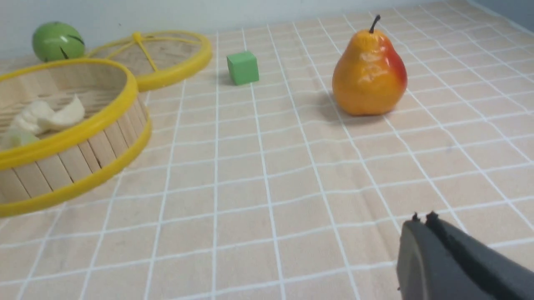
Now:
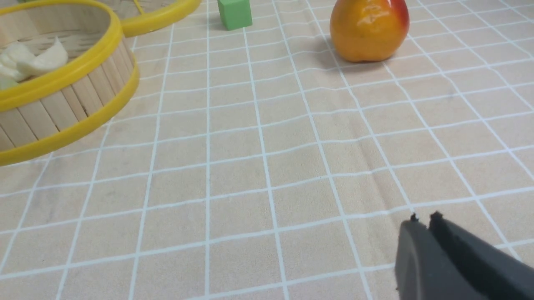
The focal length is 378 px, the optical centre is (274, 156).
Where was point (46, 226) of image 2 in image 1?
[56, 276]
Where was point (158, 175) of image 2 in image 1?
[166, 225]
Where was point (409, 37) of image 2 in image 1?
[407, 92]
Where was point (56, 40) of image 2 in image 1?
[75, 96]
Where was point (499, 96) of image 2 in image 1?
[497, 148]
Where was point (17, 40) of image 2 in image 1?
[38, 95]
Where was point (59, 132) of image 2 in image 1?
[73, 183]
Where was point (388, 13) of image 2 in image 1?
[386, 72]
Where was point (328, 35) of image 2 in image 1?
[330, 90]
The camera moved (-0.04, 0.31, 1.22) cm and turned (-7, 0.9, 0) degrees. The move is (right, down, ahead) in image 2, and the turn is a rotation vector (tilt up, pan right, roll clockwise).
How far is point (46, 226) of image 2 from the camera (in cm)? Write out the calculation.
In image 1: (56, 276)
Lens distortion: small
With the camera's turn undone = (56, 276) rotated by (7, -0.9, 0) degrees = (55, 228)
Shift in x = 55 − 46 = 9 px, too small to triangulate
Depth ≈ 28.7 cm
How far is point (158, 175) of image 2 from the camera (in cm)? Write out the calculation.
In image 1: (166, 225)
Lens distortion: small
With the camera's turn undone = (166, 225) rotated by (7, -0.9, 0) degrees = (161, 178)
Shift in x = 161 − 158 = 3 px, too small to triangulate
Depth ≈ 31.6 cm
